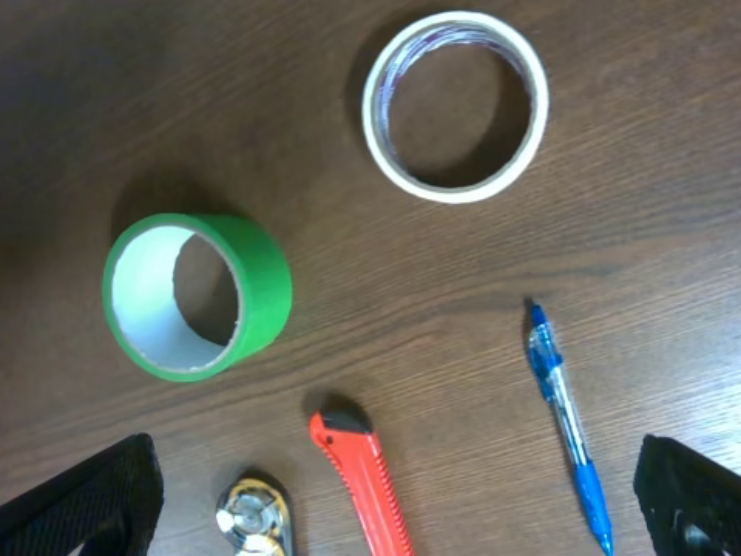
[request] In the camera view, which side of the green tape roll located at (162,345), right or left, faces toward the gripper?
[reply] Right.
[request] In standard pixel coordinates, does the white tape roll located at (454,28) have a smaller x-coordinate than the green tape roll located at (162,345)?
[reply] No.
